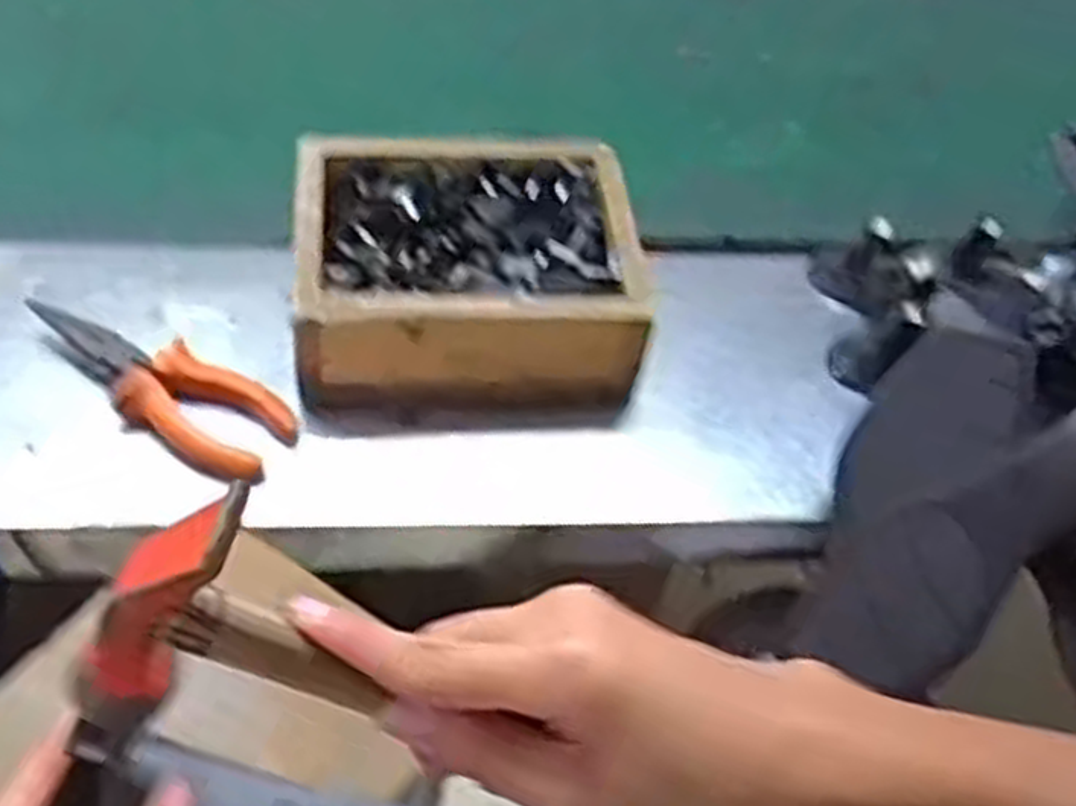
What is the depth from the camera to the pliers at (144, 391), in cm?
60.4
